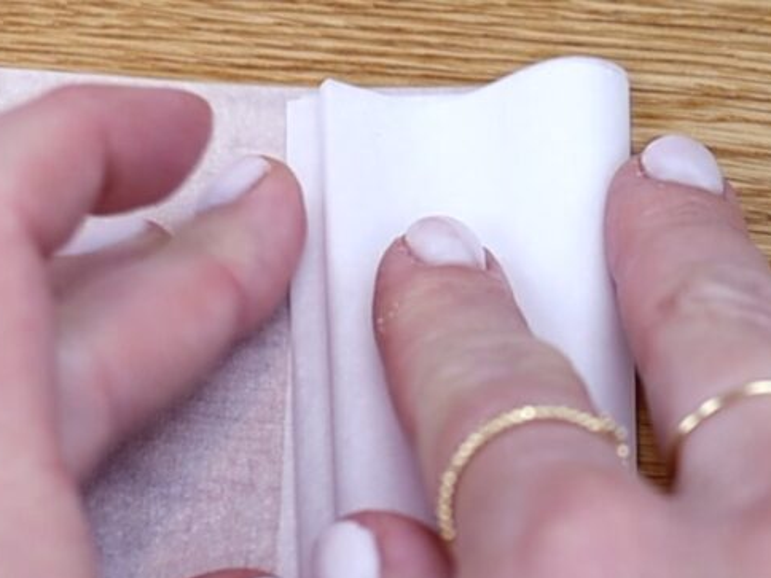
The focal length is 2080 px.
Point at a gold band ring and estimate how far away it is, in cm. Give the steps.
Pixel: (505, 427)
Edge pixels: (440, 484), (601, 414)
Apparent span = √((601 - 440)² + (484 - 414)²) = 176 px
Real span ≈ 1.8 cm
Depth = focal length × real span / apparent span = 2080 × 1.8 / 176 = 21.3 cm
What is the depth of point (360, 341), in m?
0.233
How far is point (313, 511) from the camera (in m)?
0.229
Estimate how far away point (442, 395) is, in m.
0.220
